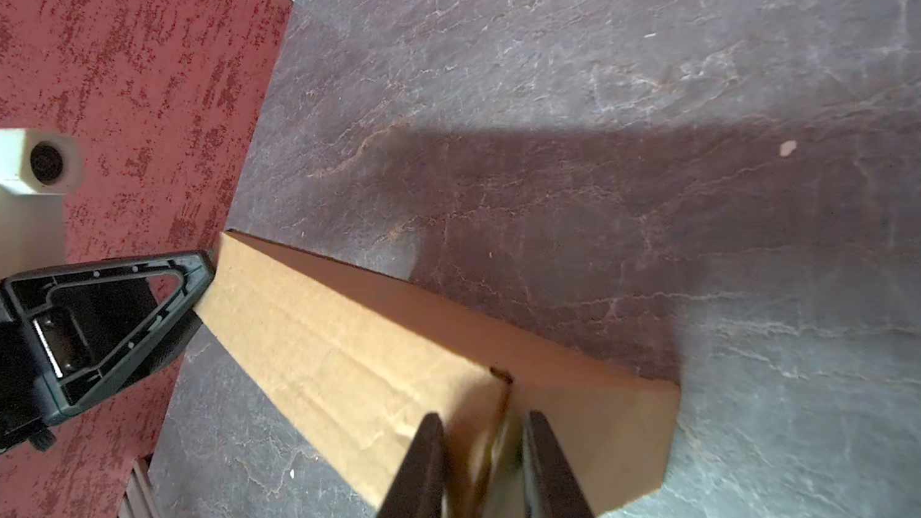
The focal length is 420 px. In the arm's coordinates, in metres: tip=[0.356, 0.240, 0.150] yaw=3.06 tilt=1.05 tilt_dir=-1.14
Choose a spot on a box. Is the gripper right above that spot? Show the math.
Box: at (355, 354)
Going straight down, the gripper lands at: (473, 438)
Error right in the picture ≈ -0.046 m
Error up in the picture ≈ 0.018 m
Picture right, in the arm's axes = (cos(yaw), sin(yaw)) = (cos(3.06), sin(3.06)) = (-0.997, 0.082)
Picture up, in the arm's axes = (-sin(yaw), cos(yaw)) = (-0.082, -0.997)
Move = error right * picture right + error up * picture up = -0.046 * (-0.997, 0.082) + 0.018 * (-0.082, -0.997) = (0.044, -0.022) m
Target = tip + move = (0.356, 0.240) + (0.044, -0.022) = (0.400, 0.218) m
Length of the move = sqrt(0.044^2 + (-0.022)^2) = 0.049 m
Lined up (within 0.02 m)? 0.049 >= 0.02, so no
